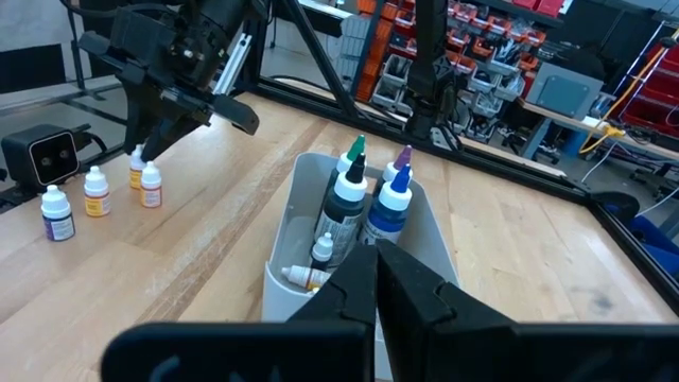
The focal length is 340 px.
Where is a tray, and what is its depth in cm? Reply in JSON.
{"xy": [420, 240], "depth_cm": 32.4}
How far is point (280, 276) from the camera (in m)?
0.308
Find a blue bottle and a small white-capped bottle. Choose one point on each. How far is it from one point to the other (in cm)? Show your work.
Blue bottle: at (387, 215), depth ≈ 30.3 cm
Small white-capped bottle: at (152, 189), depth ≈ 33.2 cm
Difference in the image plane ≈ 22.6 cm
Depth difference = 33.2 − 30.3 = 2.9 cm
Straight-line distance = √(difference in the image plane² + depth difference²) = √(22.6² + 2.9²) = 22.8 cm
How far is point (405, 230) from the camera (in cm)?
35.8
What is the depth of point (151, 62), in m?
0.295
